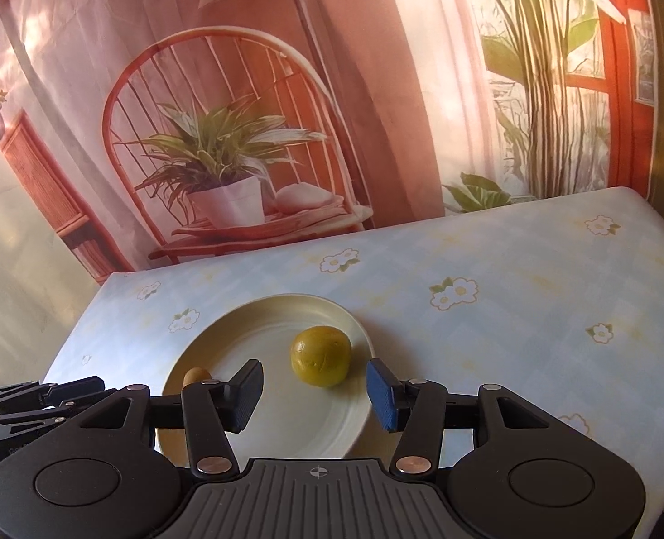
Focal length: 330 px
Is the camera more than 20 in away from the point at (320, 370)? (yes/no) no
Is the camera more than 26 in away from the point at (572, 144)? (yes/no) no
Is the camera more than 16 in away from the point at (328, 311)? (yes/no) no
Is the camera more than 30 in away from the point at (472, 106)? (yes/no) no
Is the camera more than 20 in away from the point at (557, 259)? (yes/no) no
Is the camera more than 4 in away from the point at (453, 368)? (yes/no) yes
